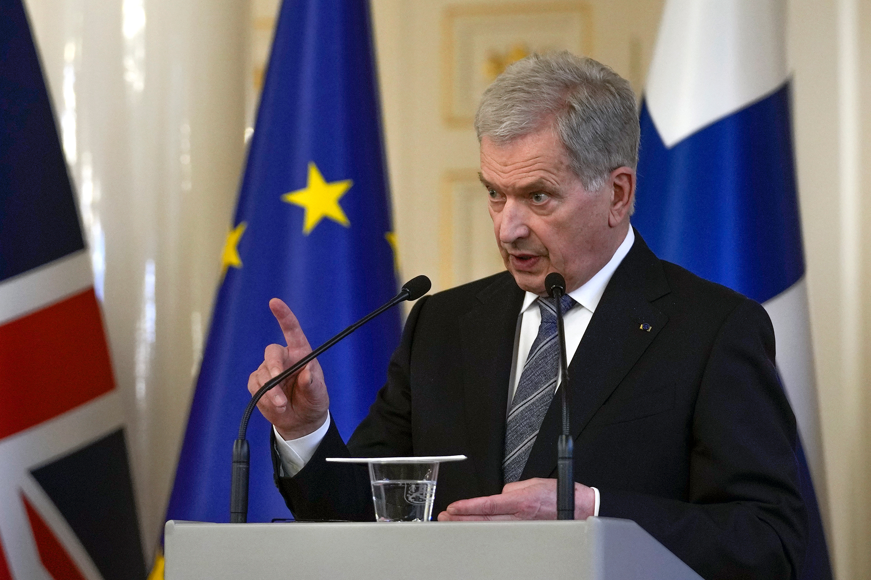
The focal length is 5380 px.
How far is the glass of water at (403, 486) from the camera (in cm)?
542.4
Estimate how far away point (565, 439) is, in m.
5.364
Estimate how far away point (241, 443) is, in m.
5.493
